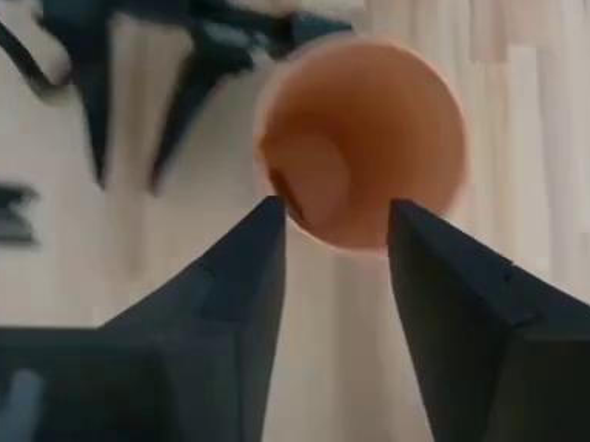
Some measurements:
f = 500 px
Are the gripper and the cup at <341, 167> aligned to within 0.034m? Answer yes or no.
No

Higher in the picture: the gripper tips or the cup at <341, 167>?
The cup at <341, 167>

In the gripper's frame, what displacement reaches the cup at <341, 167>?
Right by 0.015m, down by 0.049m, forward by 0.182m

